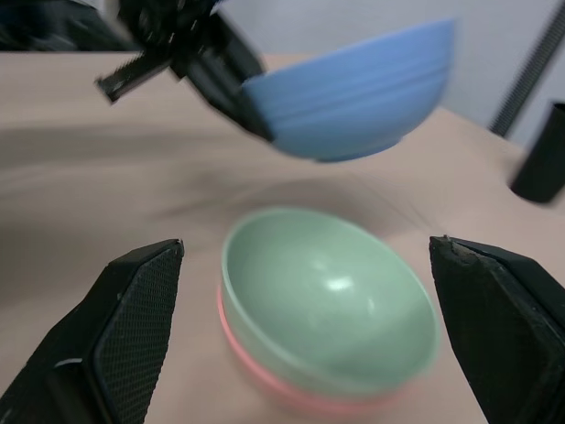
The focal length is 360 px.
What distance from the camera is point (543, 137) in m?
0.454

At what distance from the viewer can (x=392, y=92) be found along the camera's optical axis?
0.193 meters

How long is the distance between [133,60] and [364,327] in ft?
0.739

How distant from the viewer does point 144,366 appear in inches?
2.84

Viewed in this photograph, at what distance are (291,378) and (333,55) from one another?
16.2 centimetres

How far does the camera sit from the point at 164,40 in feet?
0.714

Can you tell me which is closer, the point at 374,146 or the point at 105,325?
the point at 105,325

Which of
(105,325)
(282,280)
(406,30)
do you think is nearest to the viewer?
(105,325)

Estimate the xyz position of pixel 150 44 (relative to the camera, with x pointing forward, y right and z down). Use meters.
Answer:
(0.219, -0.081, -0.104)

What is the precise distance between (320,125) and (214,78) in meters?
0.071

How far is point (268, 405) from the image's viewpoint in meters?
0.205

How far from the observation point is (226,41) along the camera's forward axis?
0.737 ft

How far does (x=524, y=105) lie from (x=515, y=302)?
0.911 m

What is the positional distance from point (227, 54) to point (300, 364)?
0.183 meters

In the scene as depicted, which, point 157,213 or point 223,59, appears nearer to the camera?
point 223,59

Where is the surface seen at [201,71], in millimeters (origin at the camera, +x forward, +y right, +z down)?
(219, -49, -86)

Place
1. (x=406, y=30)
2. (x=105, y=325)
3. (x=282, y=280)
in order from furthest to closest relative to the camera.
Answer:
(x=282, y=280), (x=406, y=30), (x=105, y=325)

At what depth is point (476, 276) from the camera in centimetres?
7.7

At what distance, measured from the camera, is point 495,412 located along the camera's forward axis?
0.070 meters

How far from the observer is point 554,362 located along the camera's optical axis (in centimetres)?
5.9

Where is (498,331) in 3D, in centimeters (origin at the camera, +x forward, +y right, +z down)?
(7.0, 4.1, 2.3)

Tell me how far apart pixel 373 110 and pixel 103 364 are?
17.9 centimetres
